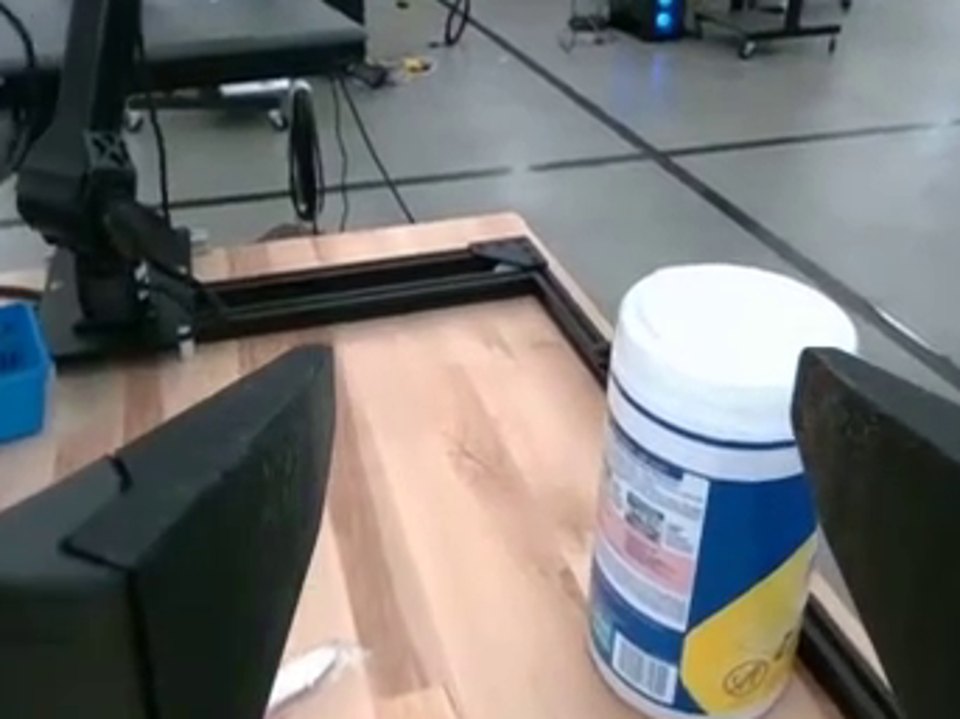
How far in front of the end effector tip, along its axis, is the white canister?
228 millimetres ahead.
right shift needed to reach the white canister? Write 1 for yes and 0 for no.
1
